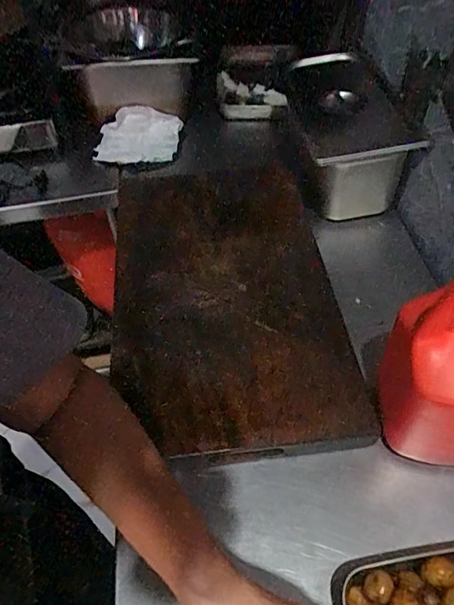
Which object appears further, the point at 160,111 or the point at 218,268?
the point at 160,111

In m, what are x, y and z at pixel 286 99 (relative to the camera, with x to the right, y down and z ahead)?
(0.132, -0.450, 1.009)

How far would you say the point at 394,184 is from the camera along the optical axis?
2.366 feet

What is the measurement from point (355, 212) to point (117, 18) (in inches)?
29.39

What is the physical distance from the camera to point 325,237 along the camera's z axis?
0.87 metres

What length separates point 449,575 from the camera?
1.342ft

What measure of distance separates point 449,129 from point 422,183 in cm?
8.6

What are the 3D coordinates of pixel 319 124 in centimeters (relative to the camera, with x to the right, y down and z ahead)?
(19.4, -37.5, 95.9)

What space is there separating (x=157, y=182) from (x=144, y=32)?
442 mm

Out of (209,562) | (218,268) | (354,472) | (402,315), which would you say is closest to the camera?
(209,562)

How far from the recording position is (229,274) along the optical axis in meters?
0.69

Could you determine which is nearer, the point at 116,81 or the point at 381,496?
the point at 381,496

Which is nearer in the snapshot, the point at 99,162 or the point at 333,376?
the point at 333,376

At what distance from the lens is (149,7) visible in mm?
1039

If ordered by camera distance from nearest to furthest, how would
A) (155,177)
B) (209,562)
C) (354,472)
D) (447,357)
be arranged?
(209,562), (447,357), (354,472), (155,177)

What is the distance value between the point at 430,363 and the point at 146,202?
0.60 metres

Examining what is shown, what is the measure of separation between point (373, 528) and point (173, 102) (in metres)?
0.90

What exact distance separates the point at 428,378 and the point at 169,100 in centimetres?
83.7

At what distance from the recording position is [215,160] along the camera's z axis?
1.15m

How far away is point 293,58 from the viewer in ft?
3.09

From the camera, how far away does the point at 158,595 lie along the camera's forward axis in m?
0.45

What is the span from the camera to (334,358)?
574 millimetres

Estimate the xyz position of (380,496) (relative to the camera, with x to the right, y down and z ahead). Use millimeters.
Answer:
(171, 216, 508)
